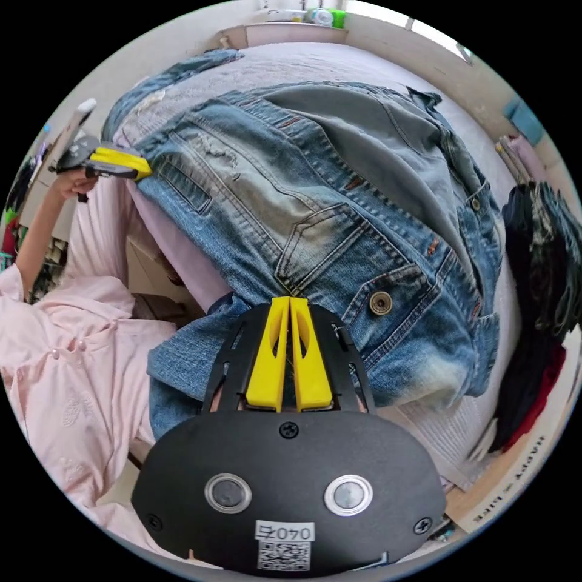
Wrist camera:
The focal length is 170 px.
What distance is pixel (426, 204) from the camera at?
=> 15.1 cm.
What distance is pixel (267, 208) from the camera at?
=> 14.3 cm.
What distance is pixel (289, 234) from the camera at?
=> 14.7 cm.
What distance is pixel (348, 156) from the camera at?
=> 16.3 cm.
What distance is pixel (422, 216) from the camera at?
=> 15.6 cm.
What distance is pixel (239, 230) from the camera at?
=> 14.3 cm.
